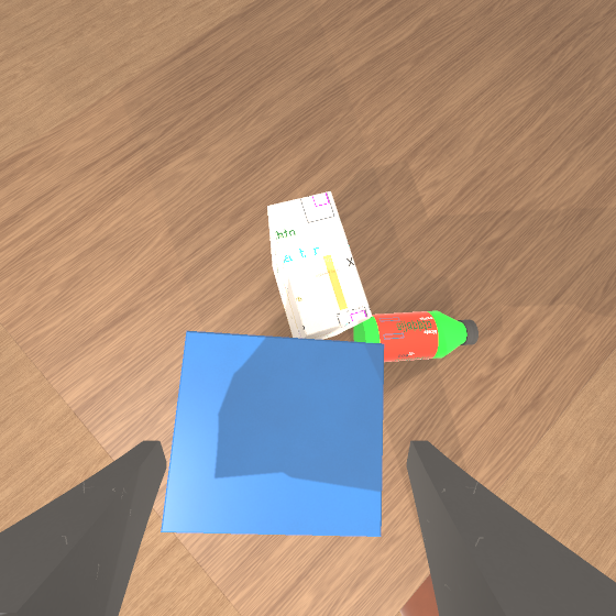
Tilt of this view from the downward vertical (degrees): 11
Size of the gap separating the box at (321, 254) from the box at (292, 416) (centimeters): 0.8
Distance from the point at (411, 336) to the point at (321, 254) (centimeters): 16.2
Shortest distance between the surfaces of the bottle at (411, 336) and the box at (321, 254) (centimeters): 2.2
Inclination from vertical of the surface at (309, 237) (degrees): 90
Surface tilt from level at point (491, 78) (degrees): 0
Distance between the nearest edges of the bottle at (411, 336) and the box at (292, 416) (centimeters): 4.0
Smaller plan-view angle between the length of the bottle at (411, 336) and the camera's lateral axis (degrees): 4
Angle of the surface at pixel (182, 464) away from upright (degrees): 90
